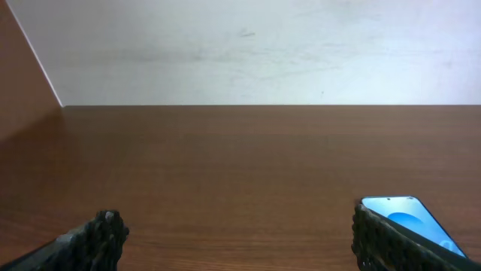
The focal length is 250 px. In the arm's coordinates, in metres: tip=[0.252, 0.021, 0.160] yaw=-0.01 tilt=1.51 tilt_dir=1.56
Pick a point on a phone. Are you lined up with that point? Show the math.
Phone: at (403, 209)
Going straight down, the gripper lands: below the image
Error right in the image ~ 0.198 m
Error up in the image ~ 0.152 m
Image right, in the arm's axes = (cos(yaw), sin(yaw)) = (cos(-0.01), sin(-0.01)) = (1.000, -0.010)
Image up, in the arm's axes = (-sin(yaw), cos(yaw)) = (0.010, 1.000)
Move = error right * image right + error up * image up = 0.198 * (1.000, -0.010) + 0.152 * (0.010, 1.000) = (0.200, 0.150) m
Goal = tip + move = (0.252, 0.021) + (0.200, 0.150) = (0.452, 0.171) m
Distance to move = sqrt(0.200**2 + 0.150**2) = 0.250 m
Lined up (within 0.02 m)? 0.250 >= 0.02, so no
